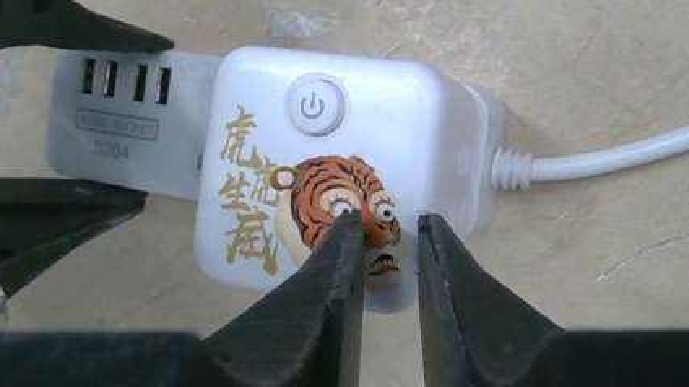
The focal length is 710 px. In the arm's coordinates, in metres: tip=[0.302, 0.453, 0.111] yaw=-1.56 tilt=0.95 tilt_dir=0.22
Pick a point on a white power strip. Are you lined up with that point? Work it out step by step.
White power strip: at (132, 100)
Going straight down, the gripper lands at: (402, 233)
Error right in the image ≈ -0.110 m
Error up in the image ≈ 0.039 m
Image right, in the arm's axes = (cos(yaw), sin(yaw)) = (cos(-1.56), sin(-1.56)) = (0.011, -1.000)
Image up, in the arm's axes = (-sin(yaw), cos(yaw)) = (1.000, 0.011)
Move = error right × image right + error up × image up = -0.110 × (0.011, -1.000) + 0.039 × (1.000, 0.011) = (0.038, 0.110) m
New position = tip + move = (0.302, 0.453) + (0.038, 0.110) = (0.340, 0.563) m
Distance to move = √(0.038² + 0.110²) = 0.116 m
Lined up (within 0.02 m)? 0.116 ≥ 0.02, so no
